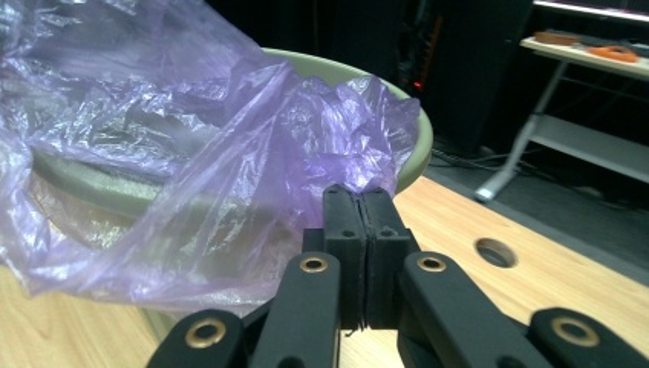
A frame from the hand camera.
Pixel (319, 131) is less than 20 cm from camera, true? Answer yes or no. Yes
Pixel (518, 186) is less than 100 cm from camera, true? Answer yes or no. No
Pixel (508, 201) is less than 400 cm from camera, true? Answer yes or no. Yes
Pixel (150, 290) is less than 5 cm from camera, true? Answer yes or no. No
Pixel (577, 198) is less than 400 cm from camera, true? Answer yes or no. Yes
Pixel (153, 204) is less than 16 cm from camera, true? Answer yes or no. Yes
